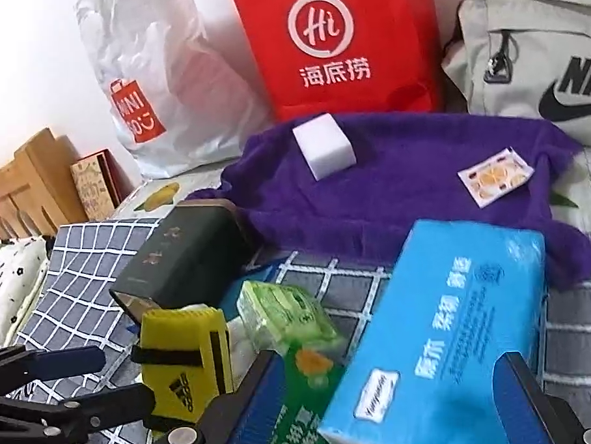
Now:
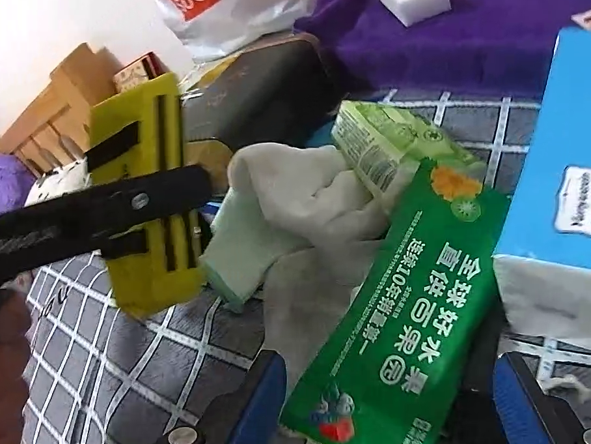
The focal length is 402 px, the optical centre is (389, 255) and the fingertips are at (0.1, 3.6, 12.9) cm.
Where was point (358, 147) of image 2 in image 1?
[253, 323]
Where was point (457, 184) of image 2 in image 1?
[315, 363]
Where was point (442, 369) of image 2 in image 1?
out of view
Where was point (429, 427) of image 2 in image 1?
out of view
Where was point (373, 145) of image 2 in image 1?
[262, 325]
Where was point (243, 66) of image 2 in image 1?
[176, 226]
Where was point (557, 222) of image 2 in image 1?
[357, 410]
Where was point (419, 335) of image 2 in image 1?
out of view
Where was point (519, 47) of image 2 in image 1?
[390, 229]
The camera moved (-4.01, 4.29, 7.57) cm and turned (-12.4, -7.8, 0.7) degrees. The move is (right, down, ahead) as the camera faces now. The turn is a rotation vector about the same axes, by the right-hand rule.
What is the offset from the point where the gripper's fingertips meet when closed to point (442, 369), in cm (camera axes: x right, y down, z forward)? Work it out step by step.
In image 1: out of view, so can't triangulate
Depth by eye ≈ 13.9 cm
Right of the camera ≈ 1.9 cm
Down from the camera ≈ 4.1 cm
From the fingertips = (right, down, depth) - fingertips = (1.9, 4.1, 13.9) - (0.1, 3.6, 12.9) = (1.8, 0.5, 1.0) cm
Is that point where the fingertips would close? maybe
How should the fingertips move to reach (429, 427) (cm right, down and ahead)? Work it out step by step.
In image 1: out of view, so can't triangulate
Depth by eye ≈ 13.2 cm
Right of the camera ≈ 1.4 cm
Down from the camera ≈ 6.0 cm
From the fingertips = (right, down, depth) - fingertips = (1.4, 6.0, 13.2) - (0.1, 3.6, 12.9) = (1.3, 2.4, 0.3) cm
Is that point where the fingertips would close? no
